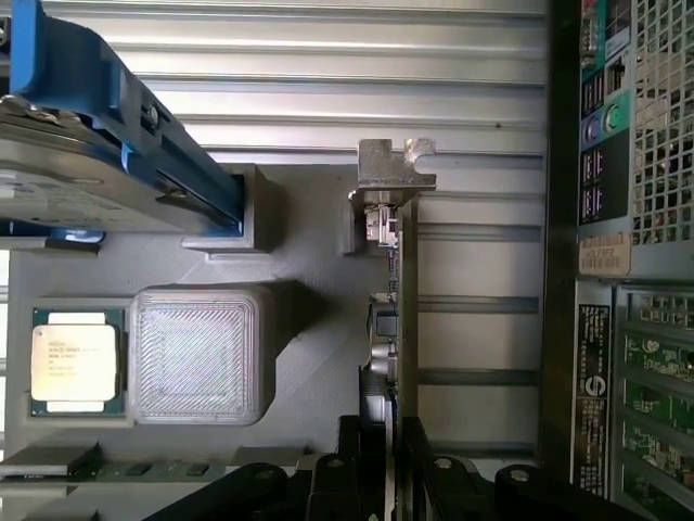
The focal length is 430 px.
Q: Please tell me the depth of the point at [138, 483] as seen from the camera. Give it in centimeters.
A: 19.7 cm
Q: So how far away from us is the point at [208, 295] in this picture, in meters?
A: 0.083 m
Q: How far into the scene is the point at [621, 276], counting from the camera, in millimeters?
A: 172 mm
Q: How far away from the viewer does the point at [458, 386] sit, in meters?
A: 0.224 m
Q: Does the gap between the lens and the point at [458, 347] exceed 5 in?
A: yes
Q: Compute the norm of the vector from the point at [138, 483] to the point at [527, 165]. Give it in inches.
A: 9.8 in
